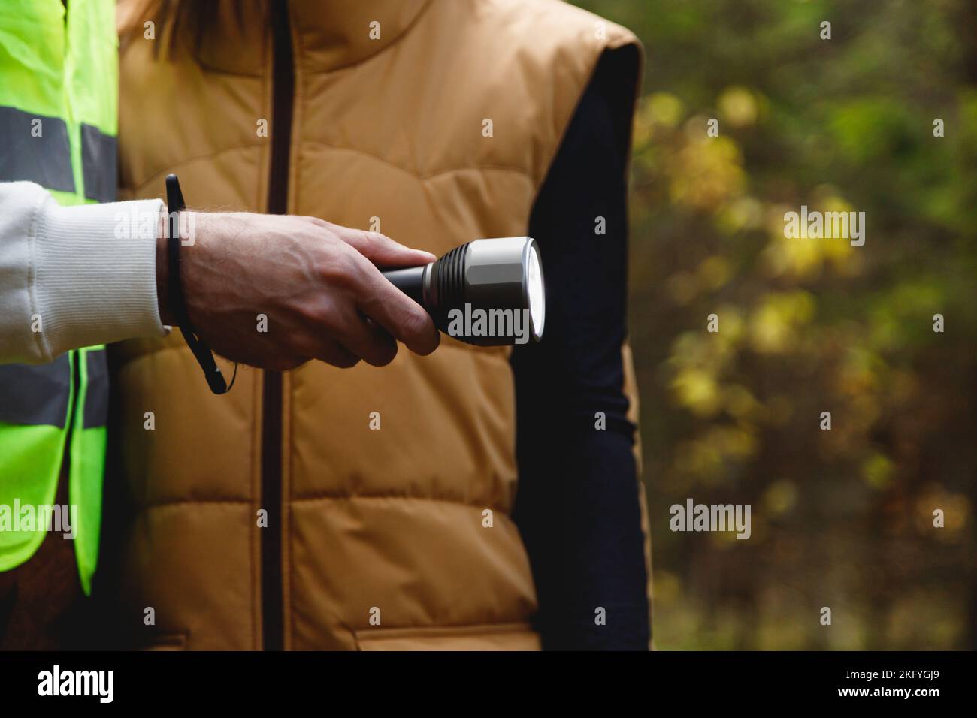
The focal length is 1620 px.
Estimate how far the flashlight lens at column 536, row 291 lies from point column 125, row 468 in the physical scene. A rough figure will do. 35cm
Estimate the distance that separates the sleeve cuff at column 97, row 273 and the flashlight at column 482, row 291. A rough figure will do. 21cm
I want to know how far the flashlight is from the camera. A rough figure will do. 90cm
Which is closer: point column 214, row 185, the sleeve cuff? the sleeve cuff
